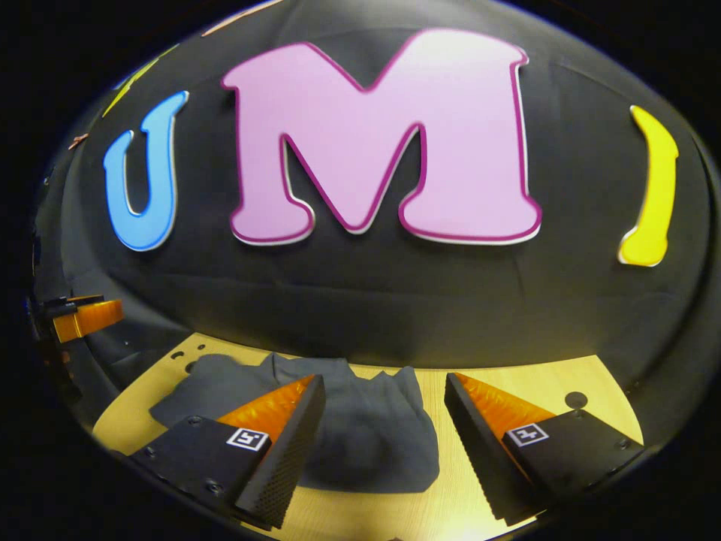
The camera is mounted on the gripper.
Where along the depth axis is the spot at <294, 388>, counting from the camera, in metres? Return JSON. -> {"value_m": 0.119}
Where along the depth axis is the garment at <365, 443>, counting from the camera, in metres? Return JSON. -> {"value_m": 0.276}
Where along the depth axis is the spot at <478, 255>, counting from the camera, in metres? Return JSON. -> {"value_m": 0.244}
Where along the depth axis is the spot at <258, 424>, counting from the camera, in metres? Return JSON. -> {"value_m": 0.079}
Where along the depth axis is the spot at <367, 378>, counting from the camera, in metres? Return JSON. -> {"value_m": 0.426}
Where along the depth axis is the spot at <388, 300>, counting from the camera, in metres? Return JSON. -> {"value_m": 0.310}
